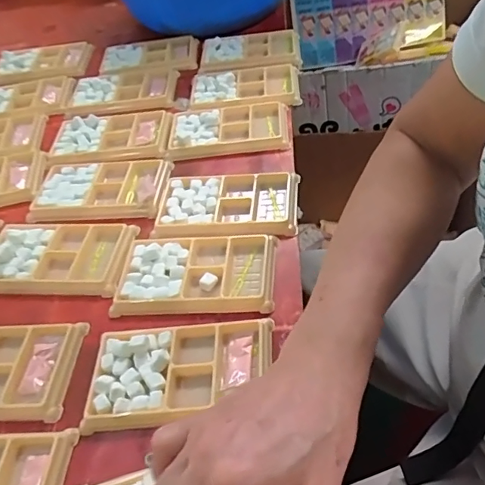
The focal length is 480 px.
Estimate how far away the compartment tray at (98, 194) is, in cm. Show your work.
Endpoints: (26, 220), (172, 163)
Physical size ≈ 16.3 cm
Apparent size = sqrt((172 - 26)^2 + (220 - 163)^2) = 157 px
Distance = focal length * physical size / apparent size = 480 * 16.3 / 157 = 49.8 cm
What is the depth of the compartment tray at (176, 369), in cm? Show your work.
Endpoints: (92, 379), (271, 363)
Physical size ≈ 13.3 cm
Apparent size = sqrt((271 - 92)^2 + (379 - 363)^2) = 180 px
Distance = focal length * physical size / apparent size = 480 * 13.3 / 180 = 35.5 cm
